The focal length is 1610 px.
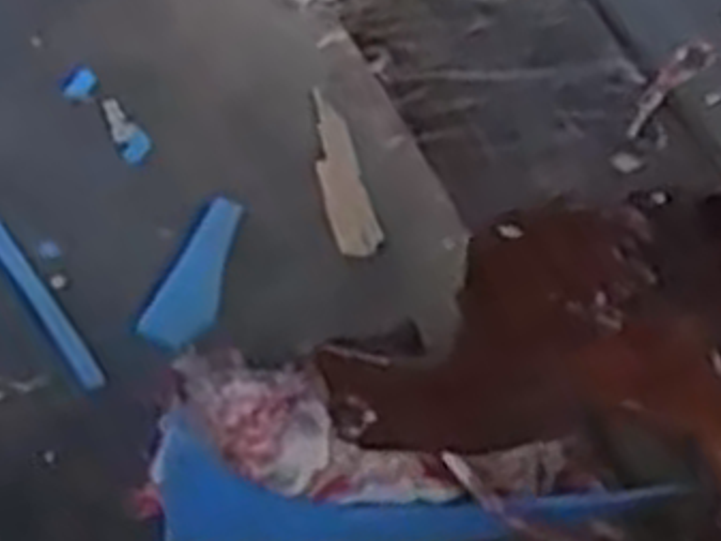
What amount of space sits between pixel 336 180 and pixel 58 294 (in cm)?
23.0

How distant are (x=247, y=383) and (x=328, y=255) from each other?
0.600 ft

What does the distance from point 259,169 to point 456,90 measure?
258 mm

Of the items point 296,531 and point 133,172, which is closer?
point 296,531

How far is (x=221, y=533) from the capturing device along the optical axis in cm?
100.6

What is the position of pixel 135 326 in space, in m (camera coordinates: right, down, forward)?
(-0.160, 0.040, 1.137)

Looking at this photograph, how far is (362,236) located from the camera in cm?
119.8

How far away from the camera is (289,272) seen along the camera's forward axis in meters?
1.17

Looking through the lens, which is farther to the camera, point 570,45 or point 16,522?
point 570,45

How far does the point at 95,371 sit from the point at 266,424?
158 mm

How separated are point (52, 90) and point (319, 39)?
0.22 metres

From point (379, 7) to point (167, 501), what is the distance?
62.4 centimetres

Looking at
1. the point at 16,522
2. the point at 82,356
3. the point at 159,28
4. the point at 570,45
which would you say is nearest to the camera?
the point at 16,522

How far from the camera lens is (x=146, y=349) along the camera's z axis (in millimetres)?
1122

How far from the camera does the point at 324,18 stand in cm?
131.8

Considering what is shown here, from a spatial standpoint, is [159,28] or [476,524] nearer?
[476,524]

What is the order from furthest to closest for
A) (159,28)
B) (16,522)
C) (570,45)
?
(570,45), (159,28), (16,522)

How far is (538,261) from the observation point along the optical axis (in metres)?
0.46

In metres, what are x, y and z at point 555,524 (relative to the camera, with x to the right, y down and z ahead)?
(0.123, 0.163, 1.044)

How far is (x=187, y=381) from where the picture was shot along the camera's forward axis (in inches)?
41.76

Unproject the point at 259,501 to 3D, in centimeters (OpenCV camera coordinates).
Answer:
(-6.3, 14.5, 100.9)

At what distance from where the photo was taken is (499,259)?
0.47 m

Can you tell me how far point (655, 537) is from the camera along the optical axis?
3.552 ft
